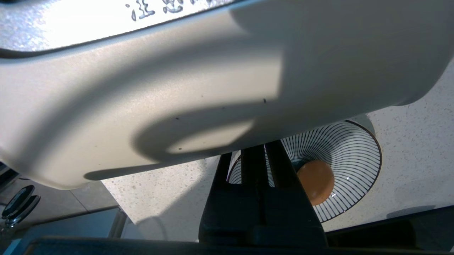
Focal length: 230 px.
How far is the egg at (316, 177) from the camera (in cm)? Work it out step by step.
Actual size ≈ 4.5 cm
Edge pixels: (309, 161), (327, 198)
Size in pixels = √((327 - 309)² + (198 - 161)²) = 41 px
Distance from the camera = focal length · actual size / size in pixels = 230 · 4.5 / 41 = 25.2 cm
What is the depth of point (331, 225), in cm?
38.0
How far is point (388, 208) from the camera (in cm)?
36.9
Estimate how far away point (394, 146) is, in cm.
29.3
